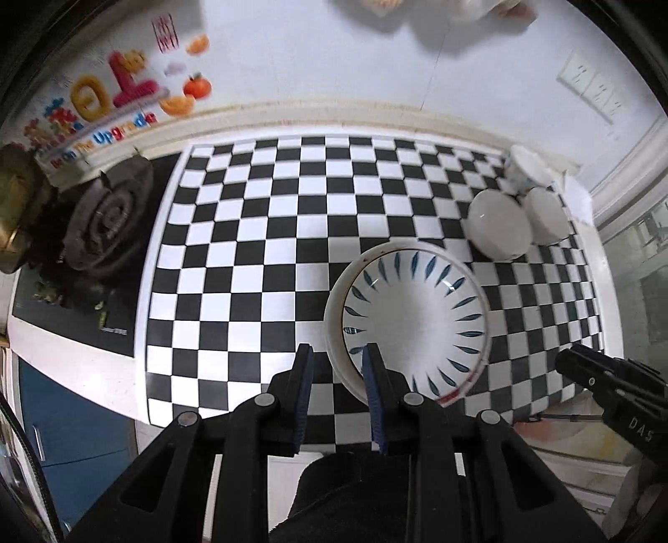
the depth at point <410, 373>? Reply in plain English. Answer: 11.0 inches from the camera.
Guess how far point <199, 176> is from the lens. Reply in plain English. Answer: I'd say 15.4 inches.
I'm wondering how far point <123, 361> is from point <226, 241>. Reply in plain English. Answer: Somewhere around 9.9 inches.
